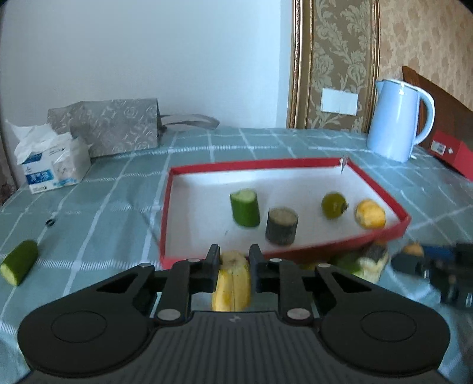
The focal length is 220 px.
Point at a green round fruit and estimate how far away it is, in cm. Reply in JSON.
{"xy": [334, 205], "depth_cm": 27.2}
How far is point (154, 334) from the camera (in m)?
0.050
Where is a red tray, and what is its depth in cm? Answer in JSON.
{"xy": [319, 251], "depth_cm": 20.3}
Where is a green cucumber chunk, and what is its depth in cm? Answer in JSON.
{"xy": [245, 207], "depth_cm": 25.2}
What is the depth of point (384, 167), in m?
0.457
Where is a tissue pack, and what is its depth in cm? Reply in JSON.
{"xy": [50, 162], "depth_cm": 30.2}
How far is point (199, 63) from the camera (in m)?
0.649
